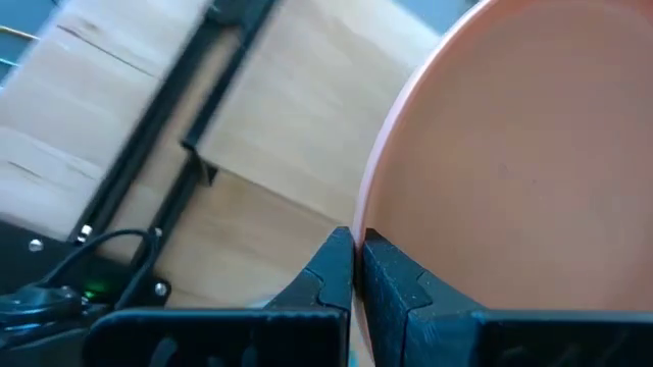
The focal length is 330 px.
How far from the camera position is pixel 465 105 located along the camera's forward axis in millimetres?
119

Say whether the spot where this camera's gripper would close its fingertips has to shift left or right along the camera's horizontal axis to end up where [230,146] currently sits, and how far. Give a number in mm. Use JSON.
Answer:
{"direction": "left", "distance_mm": 77}

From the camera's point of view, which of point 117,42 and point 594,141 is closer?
point 594,141

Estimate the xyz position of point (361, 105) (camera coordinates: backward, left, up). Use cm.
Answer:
(-26.3, -2.6, 6.4)

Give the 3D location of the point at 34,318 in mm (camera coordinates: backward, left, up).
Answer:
(-184, 165, -74)

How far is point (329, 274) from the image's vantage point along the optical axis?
72mm

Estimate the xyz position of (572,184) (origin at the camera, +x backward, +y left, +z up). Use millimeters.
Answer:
(-140, -104, 1)

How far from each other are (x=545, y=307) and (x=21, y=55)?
0.455m

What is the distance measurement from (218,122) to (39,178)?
0.693 feet

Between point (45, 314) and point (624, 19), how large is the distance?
0.313 meters

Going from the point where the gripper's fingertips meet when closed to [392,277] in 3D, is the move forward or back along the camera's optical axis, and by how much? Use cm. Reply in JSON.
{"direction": "back", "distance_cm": 3.9}

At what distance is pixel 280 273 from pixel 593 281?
28.9 centimetres

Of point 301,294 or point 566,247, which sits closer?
point 301,294

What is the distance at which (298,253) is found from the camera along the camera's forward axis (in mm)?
383

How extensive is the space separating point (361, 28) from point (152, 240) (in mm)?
270

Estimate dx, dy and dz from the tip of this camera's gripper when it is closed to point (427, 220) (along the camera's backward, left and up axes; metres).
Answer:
(-0.014, -0.027, 0.006)

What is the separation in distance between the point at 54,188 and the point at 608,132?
410 mm

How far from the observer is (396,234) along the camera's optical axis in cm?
12.0

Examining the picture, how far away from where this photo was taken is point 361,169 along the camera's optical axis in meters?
0.261

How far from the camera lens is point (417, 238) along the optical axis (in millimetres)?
123

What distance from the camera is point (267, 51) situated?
0.783 ft

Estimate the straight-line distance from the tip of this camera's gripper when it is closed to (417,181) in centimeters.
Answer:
3.2

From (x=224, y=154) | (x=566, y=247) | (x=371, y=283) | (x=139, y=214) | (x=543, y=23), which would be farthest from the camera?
(x=139, y=214)

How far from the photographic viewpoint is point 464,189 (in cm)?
12.7

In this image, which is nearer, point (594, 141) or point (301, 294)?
point (301, 294)

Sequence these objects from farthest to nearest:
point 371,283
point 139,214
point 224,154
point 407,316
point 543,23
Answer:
point 139,214 → point 224,154 → point 543,23 → point 371,283 → point 407,316

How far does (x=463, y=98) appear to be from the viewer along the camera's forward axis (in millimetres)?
118
